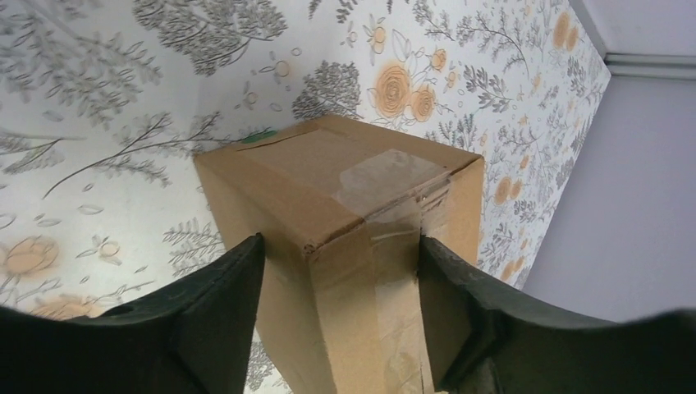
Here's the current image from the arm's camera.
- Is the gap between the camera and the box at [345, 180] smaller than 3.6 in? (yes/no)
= no
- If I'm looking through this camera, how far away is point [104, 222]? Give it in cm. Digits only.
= 17.4
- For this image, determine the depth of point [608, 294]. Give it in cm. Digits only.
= 58.8
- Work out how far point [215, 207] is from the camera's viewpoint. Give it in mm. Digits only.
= 193
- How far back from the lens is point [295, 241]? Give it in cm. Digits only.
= 11.1
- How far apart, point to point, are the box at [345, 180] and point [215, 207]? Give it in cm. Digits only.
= 8.9
